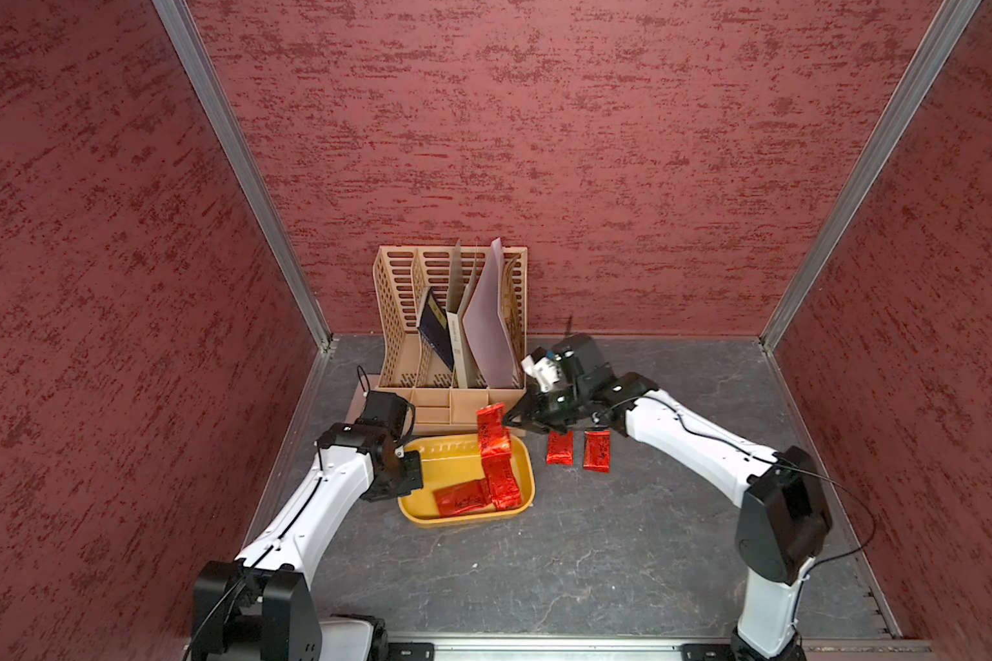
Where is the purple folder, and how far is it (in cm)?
(485, 324), 96.7 cm
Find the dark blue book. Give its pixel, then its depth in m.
(434, 324), 1.016 m
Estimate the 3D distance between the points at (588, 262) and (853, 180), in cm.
53.8
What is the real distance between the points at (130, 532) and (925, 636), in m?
1.26
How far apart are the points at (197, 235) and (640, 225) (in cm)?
84.2
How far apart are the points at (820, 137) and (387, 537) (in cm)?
111.5
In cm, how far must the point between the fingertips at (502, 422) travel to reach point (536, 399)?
10.5
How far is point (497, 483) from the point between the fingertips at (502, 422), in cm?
14.1
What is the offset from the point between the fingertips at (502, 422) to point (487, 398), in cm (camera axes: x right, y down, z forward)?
-4.2, -3.7, 17.2
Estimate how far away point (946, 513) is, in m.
0.75
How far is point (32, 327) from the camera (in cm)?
53.0
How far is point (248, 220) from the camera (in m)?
0.95
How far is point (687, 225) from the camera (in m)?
1.02
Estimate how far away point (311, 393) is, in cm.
115.9
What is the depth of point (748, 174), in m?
0.93
